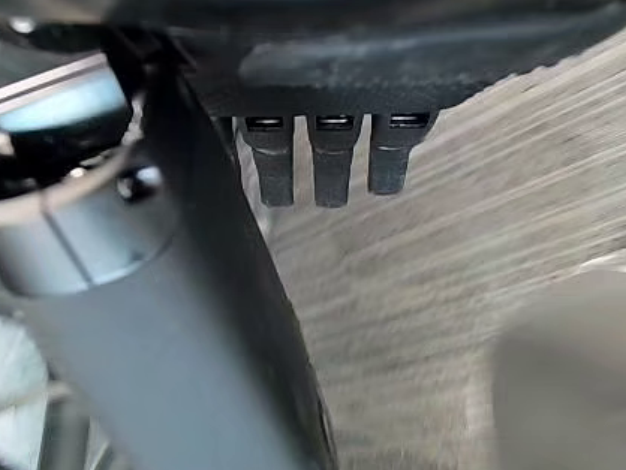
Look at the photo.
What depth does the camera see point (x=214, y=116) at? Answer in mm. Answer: ~102 mm
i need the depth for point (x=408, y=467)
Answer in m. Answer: ~0.658 m
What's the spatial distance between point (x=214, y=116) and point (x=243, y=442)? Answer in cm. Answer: ~6.8 cm
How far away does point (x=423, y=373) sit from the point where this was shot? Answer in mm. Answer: ~657 mm
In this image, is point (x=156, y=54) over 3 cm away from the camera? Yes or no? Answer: yes
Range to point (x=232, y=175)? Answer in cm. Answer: ~7.3 cm
